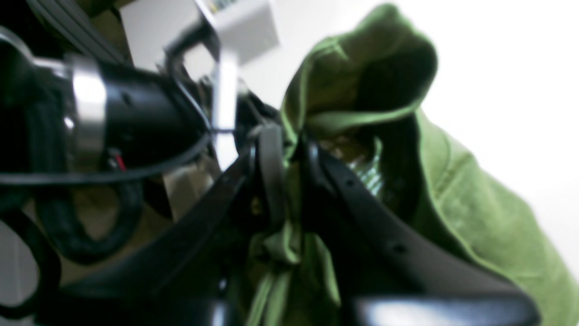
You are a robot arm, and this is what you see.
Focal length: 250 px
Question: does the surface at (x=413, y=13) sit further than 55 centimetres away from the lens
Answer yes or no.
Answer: No.

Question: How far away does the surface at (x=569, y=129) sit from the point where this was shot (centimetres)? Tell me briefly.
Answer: I'd estimate 19.1 centimetres.

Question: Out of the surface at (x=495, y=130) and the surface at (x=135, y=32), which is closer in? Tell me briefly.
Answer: The nearer one is the surface at (x=495, y=130).

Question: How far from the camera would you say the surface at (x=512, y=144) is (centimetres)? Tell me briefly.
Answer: The depth is 19.4 centimetres.

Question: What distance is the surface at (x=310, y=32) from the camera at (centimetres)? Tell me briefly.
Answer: Its depth is about 26.9 centimetres.

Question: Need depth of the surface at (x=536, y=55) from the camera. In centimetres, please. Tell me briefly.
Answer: Its depth is about 21.8 centimetres.

